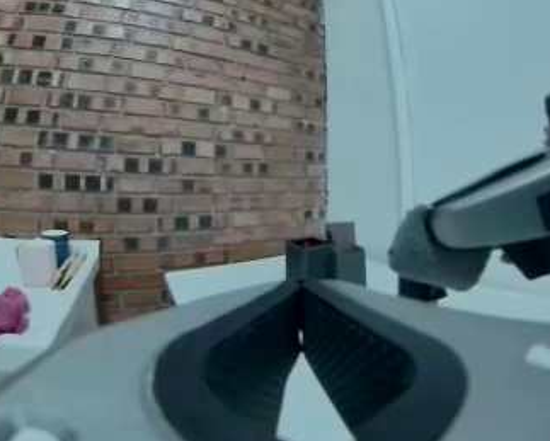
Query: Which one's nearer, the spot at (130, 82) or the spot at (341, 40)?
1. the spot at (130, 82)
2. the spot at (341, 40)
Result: 1
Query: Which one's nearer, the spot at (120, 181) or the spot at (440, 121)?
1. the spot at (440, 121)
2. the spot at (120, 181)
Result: 1
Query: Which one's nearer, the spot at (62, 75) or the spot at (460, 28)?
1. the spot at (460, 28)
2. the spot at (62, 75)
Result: 1
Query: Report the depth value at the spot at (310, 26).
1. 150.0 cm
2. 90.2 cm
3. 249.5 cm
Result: 2
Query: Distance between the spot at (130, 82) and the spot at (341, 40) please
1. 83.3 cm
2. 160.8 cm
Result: 1
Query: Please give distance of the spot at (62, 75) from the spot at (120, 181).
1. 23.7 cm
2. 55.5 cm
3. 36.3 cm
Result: 3
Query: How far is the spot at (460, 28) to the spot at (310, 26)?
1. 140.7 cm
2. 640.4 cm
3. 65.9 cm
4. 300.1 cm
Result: 3
